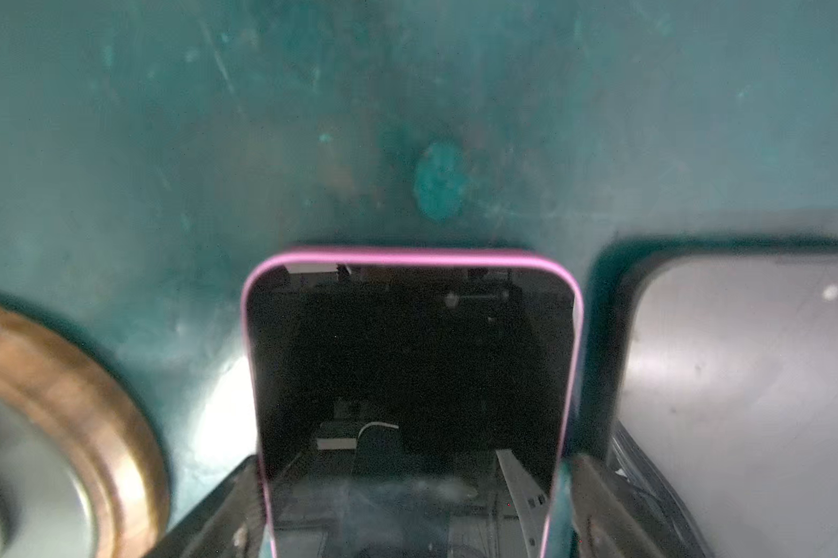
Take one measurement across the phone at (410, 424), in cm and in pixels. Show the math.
Real size ≈ 7.4 cm
Edge pixels: (257, 424), (566, 424)
Size in pixels = 566 − 257 = 309 px
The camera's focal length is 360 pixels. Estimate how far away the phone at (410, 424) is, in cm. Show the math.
Depth = focal length × real size / size in pixels = 360 × 7.4 / 309 = 8.6 cm
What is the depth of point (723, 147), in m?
0.080
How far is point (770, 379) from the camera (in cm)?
9.0
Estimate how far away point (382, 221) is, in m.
0.083
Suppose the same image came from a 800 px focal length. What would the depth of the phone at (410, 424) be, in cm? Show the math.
Depth = focal length × real size / size in pixels = 800 × 7.4 / 309 = 19.2 cm
